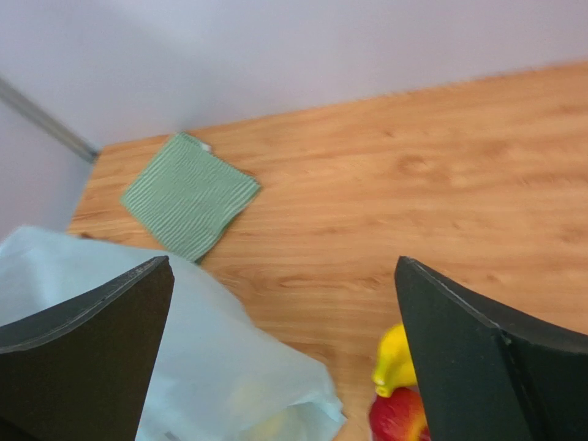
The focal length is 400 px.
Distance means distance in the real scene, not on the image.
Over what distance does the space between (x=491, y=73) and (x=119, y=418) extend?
693 mm

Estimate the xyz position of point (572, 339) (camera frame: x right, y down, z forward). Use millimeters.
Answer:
(52, 22, 74)

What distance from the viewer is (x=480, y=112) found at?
0.60 meters

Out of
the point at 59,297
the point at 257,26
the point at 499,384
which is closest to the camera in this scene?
the point at 499,384

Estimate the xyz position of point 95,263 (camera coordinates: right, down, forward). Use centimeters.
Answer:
(-20.8, 4.4, 40.6)

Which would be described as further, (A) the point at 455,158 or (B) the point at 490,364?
(A) the point at 455,158

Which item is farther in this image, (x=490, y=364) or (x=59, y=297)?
(x=59, y=297)

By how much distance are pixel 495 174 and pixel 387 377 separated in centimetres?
32.6

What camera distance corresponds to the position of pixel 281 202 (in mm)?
670

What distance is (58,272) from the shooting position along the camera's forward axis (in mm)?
393

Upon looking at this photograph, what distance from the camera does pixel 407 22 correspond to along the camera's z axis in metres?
0.56

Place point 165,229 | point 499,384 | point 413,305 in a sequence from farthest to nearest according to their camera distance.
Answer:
1. point 165,229
2. point 413,305
3. point 499,384

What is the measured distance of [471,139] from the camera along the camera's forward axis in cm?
59.0

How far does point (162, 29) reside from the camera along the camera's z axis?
2.075ft

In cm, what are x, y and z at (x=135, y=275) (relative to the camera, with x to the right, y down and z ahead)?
(-4.7, 1.7, 11.7)

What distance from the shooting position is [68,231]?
2.822ft

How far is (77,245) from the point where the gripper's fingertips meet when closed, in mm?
350

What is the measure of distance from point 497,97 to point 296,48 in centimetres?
31.9

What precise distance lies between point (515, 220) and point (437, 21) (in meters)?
0.30

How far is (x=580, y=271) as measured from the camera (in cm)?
45.9

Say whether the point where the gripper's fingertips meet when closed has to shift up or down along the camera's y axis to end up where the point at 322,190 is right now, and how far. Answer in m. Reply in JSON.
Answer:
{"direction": "up", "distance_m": 0.065}

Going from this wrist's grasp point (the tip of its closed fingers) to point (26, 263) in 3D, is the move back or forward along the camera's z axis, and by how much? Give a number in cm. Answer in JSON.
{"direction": "forward", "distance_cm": 24.4}

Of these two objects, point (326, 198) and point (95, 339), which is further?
point (326, 198)

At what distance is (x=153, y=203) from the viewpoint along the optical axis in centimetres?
78.0

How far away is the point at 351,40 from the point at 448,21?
13.9cm

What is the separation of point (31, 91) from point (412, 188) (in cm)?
79.5

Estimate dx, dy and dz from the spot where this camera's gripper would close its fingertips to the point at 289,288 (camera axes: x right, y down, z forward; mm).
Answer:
(-3, 85, 441)
